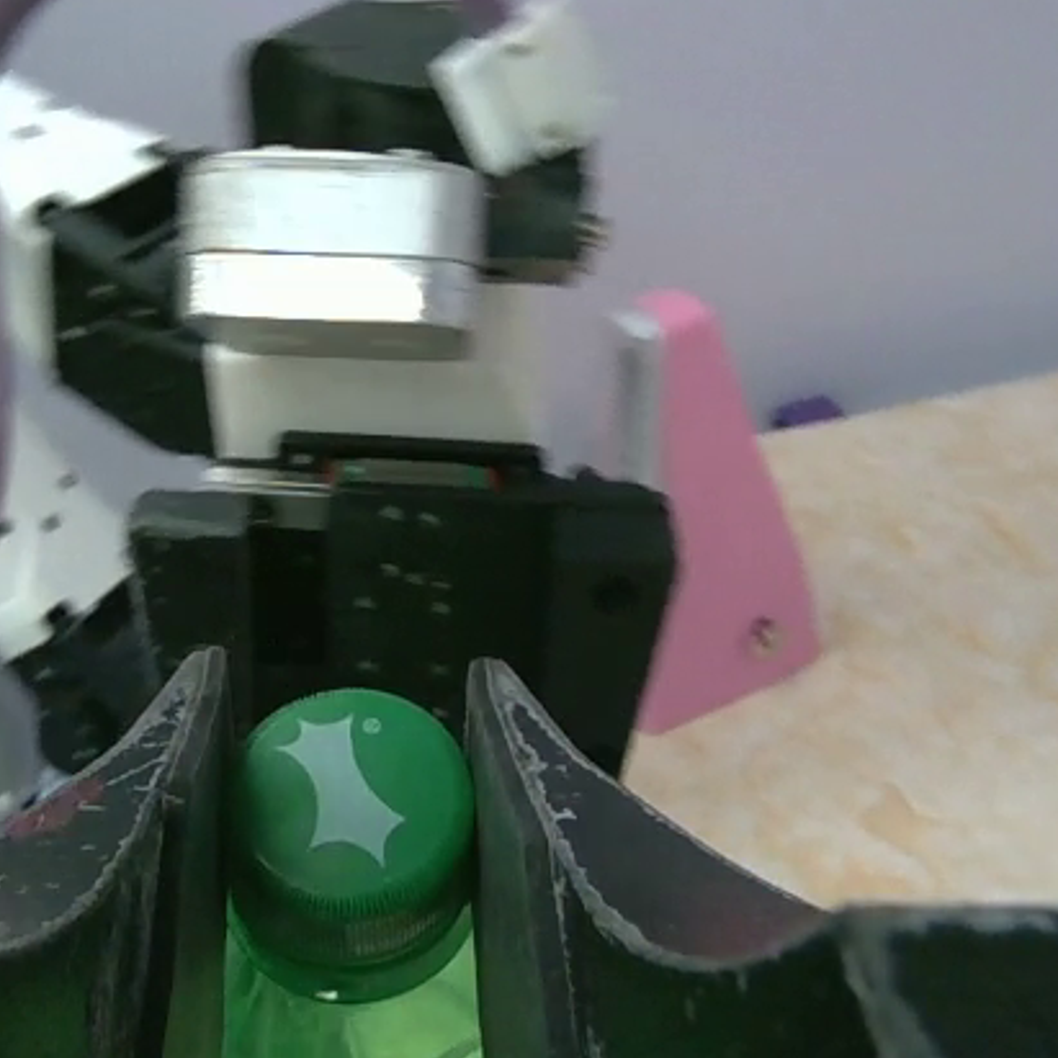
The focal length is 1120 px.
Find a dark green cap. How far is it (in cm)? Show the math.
Pixel: (348, 791)
Opposite edges: (351, 691), (351, 1000)
Span in pixels = 1000 - 691 = 309 px
True span ≈ 3.3 cm
Distance from the camera = focal length * true span / span in pixels = 1120 * 3.3 / 309 = 12.0 cm
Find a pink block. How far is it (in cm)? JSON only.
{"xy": [734, 644], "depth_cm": 54.0}
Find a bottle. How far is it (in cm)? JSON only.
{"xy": [348, 948], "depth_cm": 11.7}
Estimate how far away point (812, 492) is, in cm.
68.1
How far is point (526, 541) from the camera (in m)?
0.195
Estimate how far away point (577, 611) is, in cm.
18.6
